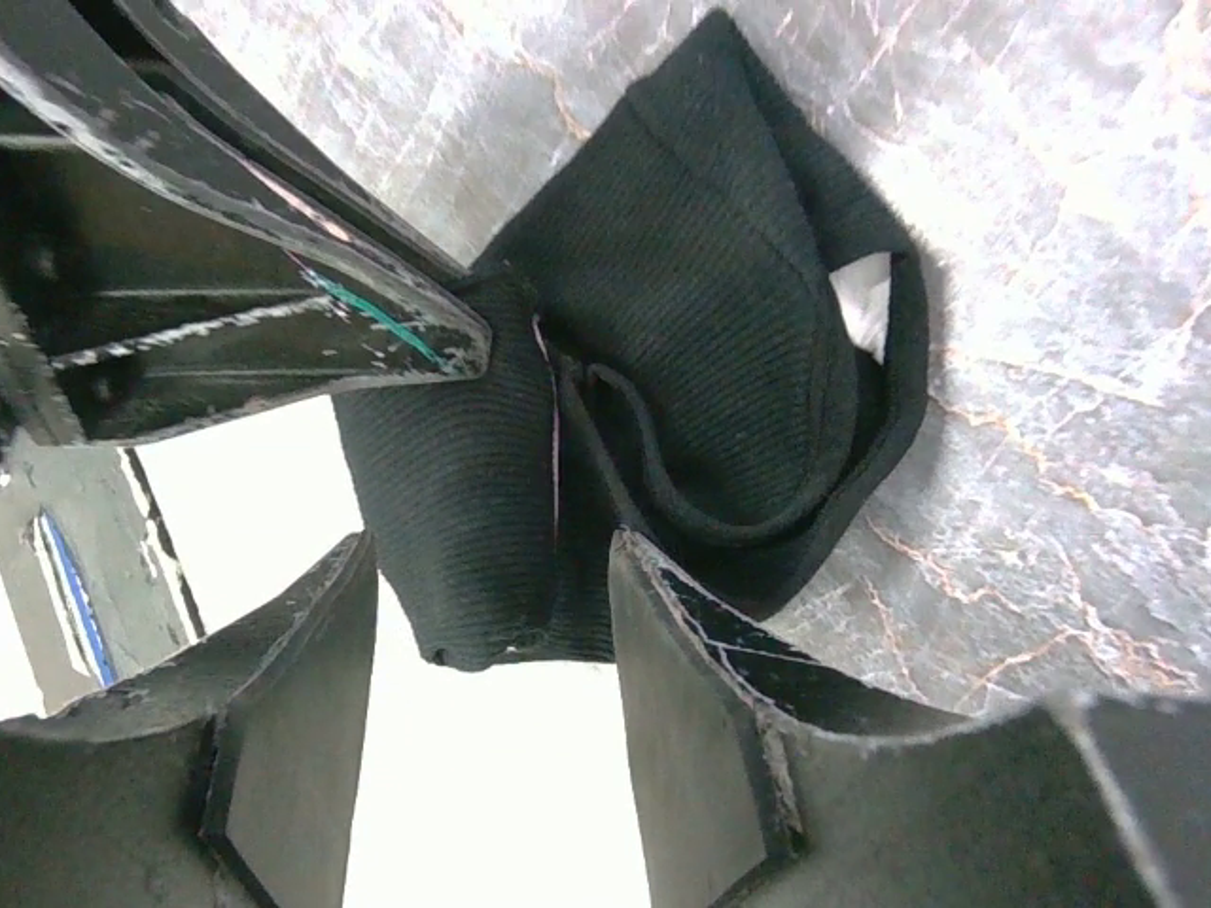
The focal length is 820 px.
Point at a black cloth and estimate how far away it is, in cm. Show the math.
Position in the image: (687, 417)
Endpoints: (420, 650), (863, 181)
Span in the image = √((863 − 420)² + (650 − 181)²) = 645 px
True span ≈ 12.2 cm
Distance from the camera = focal length × true span / span in the image = 820 × 12.2 / 645 = 15.5 cm
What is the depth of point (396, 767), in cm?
22.8
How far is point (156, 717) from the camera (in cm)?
6.8
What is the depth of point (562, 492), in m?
0.172
